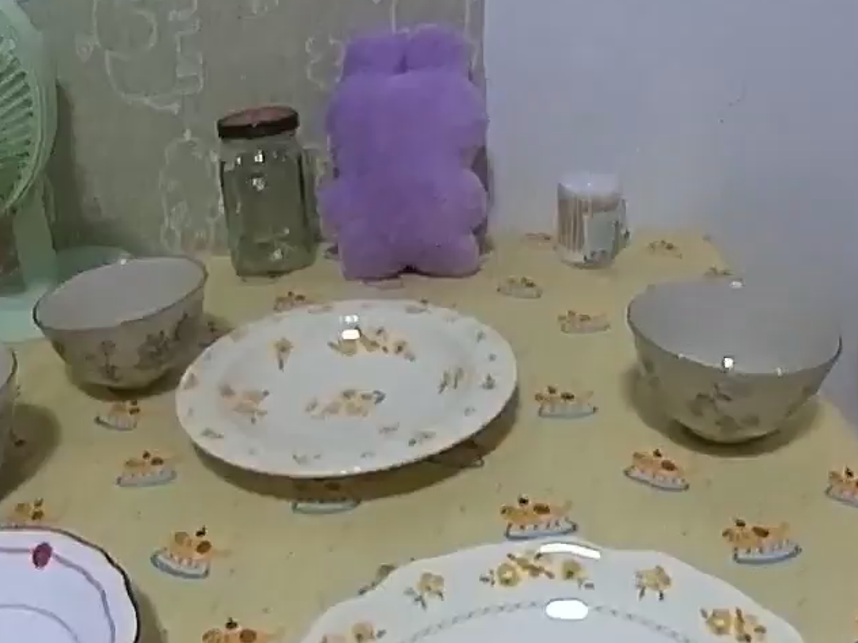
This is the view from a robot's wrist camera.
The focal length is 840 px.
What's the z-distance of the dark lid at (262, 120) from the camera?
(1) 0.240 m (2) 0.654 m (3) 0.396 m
2
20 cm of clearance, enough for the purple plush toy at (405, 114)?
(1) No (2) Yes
2
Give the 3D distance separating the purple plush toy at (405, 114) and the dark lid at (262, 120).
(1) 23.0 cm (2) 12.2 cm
2
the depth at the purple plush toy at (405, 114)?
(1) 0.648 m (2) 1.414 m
1
